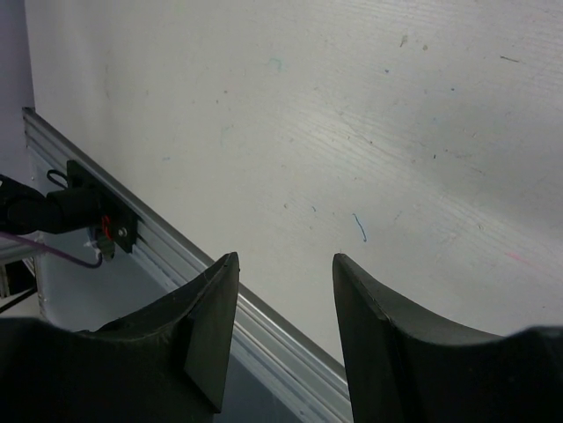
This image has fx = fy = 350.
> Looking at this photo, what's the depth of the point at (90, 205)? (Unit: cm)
approximately 50.2cm
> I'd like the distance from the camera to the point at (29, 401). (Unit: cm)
approximately 3.5cm
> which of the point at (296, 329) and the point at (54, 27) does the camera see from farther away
the point at (54, 27)
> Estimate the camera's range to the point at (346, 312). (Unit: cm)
approximately 12.0cm
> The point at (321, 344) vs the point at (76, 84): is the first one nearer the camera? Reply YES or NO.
YES
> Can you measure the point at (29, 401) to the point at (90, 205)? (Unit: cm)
approximately 53.7cm
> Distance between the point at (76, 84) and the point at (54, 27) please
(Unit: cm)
approximately 8.8cm
